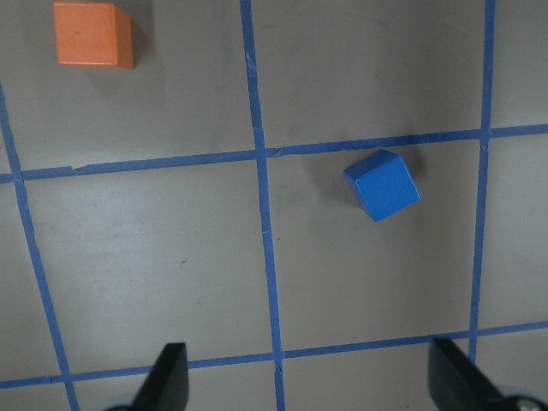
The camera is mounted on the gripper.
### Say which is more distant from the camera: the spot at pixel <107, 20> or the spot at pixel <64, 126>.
spot at pixel <64, 126>

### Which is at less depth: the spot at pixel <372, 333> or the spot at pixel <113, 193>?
spot at pixel <113, 193>

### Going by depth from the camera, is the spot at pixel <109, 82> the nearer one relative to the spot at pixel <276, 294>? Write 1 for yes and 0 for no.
1

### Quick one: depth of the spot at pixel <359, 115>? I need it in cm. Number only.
40.3

